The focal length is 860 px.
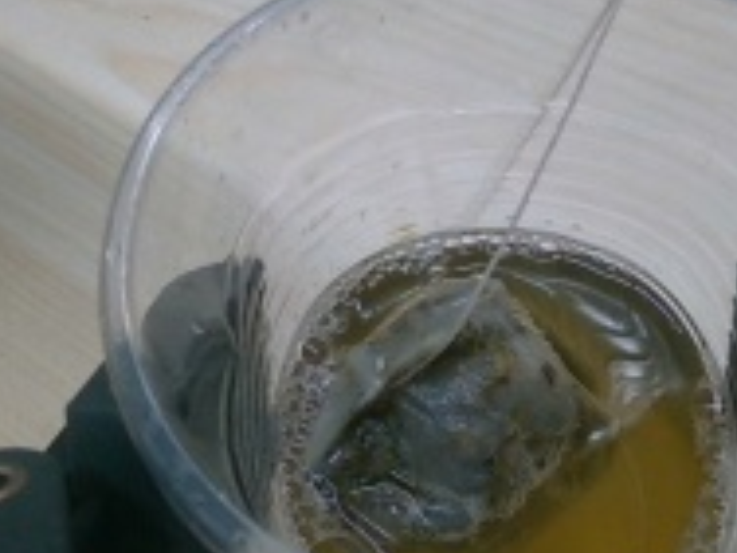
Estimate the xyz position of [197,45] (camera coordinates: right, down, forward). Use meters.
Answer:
(-0.044, -0.060, 0.223)

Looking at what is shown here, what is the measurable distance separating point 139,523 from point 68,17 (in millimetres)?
191

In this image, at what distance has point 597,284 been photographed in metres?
0.13

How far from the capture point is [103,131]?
0.683 feet

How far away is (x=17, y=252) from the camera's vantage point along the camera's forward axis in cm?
19.0

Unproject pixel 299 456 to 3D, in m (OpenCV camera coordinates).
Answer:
(-0.009, 0.024, 0.115)

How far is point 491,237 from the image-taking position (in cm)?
13.1

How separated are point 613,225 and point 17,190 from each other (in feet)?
0.46

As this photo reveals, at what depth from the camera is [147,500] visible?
2.93 inches

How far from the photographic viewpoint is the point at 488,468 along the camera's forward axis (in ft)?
0.36

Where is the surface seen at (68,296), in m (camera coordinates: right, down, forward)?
(-0.062, 0.004, 0.183)

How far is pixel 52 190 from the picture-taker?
0.652 ft

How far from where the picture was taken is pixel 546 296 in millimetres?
127

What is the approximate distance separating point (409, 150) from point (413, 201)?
11 millimetres

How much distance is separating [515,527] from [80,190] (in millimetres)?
133

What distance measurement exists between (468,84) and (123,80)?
135 millimetres

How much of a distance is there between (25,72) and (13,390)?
0.09m

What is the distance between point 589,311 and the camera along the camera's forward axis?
0.12 m
